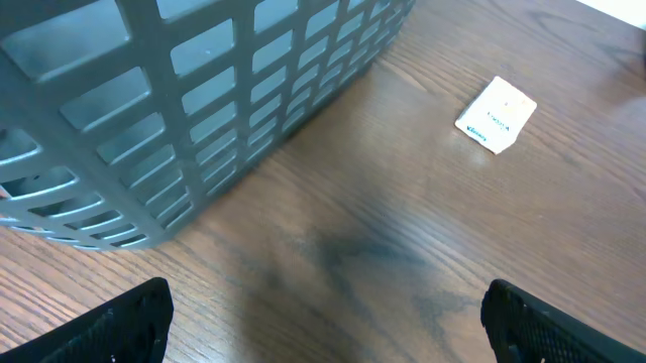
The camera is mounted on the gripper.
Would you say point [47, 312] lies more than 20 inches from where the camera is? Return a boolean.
False
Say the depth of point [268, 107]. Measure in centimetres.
20.5 centimetres from the camera.
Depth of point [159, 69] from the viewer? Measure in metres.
It's about 0.108 metres away.
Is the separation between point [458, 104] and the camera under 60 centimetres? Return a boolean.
True
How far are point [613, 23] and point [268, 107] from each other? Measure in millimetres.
It comes to 591 millimetres.
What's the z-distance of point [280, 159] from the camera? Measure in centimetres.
Close to 28.8 centimetres.
